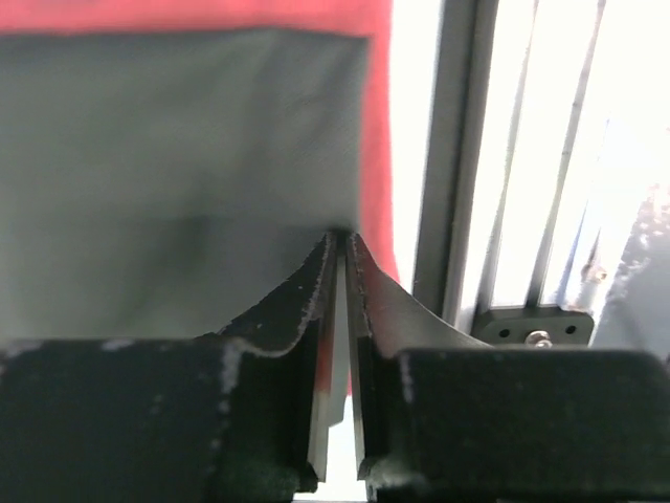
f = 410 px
how far between the spot at <164, 276> and the spot at <643, 225>
(A) 0.06 meters
(B) 0.12 meters
(C) 0.24 meters
(C) 0.24 meters

Work out how far the spot at <149, 165> is from the spot at <260, 37>.
(A) 0.04 meters
(B) 0.03 meters
(C) 0.09 meters
(D) 0.06 meters
(D) 0.06 meters

how far away is the spot at <518, 31> from the camera in this shot
(A) 0.17 meters
(B) 0.08 meters
(A) 0.17 meters

How do the spot at <309, 106> and the spot at <643, 225> compare, which is closer to the camera?
(A) the spot at <309, 106>
(B) the spot at <643, 225>
(A) the spot at <309, 106>

Need to know the nearer one: the spot at <79, 113> or the spot at <164, 276>.
(A) the spot at <164, 276>
(B) the spot at <79, 113>
(B) the spot at <79, 113>

